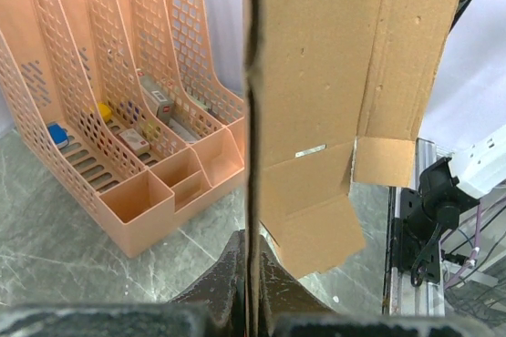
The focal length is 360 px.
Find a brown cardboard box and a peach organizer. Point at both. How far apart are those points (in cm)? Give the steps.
Brown cardboard box: pixel (344, 50), depth ~ 22.6 cm
Peach organizer: pixel (67, 39), depth ~ 49.4 cm
Gap in the image plane ~ 34.3 cm
Depth gap = 49.4 - 22.6 = 26.8 cm
Distance = sqrt(gap in the image plane**2 + depth gap**2) = sqrt(34.3**2 + 26.8**2) = 43.5 cm
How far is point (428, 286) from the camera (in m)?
0.583
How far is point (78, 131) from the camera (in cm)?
64.5
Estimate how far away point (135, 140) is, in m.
0.651
